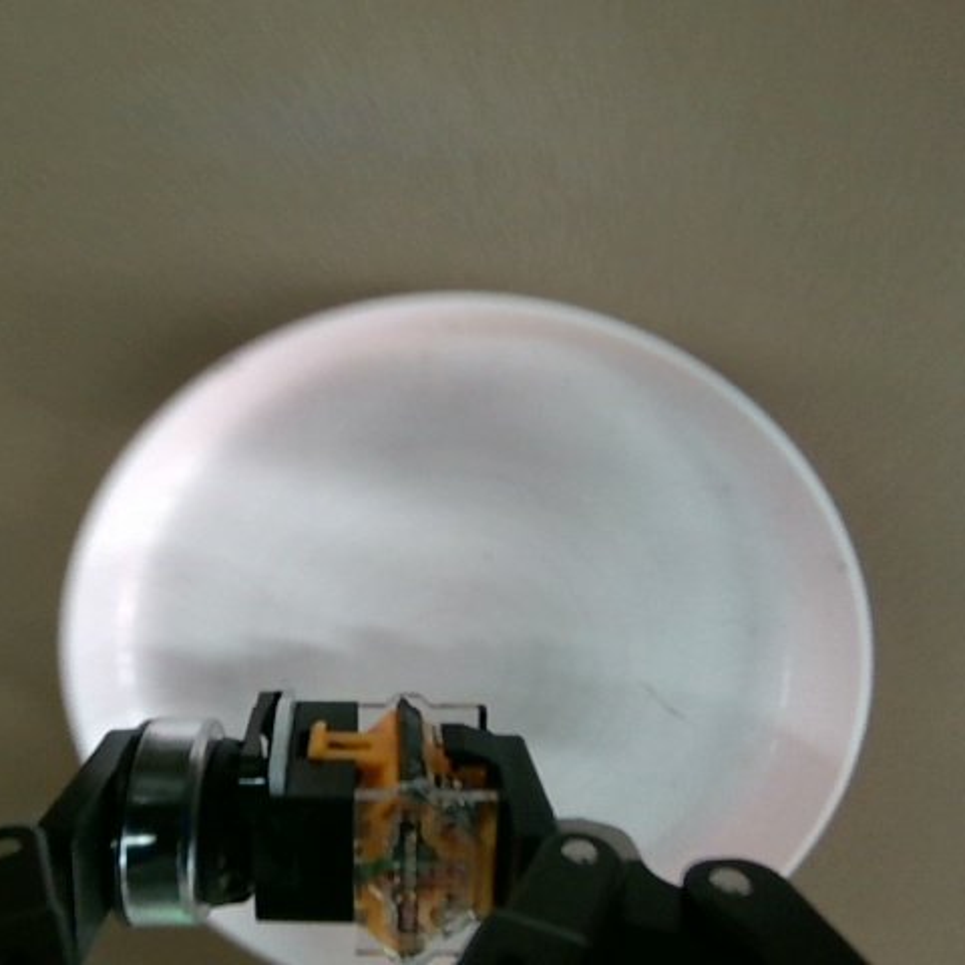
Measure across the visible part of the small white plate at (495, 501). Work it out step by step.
Real size ~ 17.1 cm
Opposite edges: (104, 482), (869, 646)
Size in the image = sqrt((869 - 104)**2 + (646 - 482)**2) = 782 px
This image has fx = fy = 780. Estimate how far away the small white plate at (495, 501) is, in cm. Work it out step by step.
Distance from the camera = focal length * real size / size in the image = 780 * 17.1 / 782 = 17.1 cm
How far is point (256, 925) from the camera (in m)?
0.206
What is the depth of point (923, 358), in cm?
16.8
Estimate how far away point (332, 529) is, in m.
0.189
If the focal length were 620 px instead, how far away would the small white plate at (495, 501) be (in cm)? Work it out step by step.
Distance from the camera = focal length * real size / size in the image = 620 * 17.1 / 782 = 13.6 cm
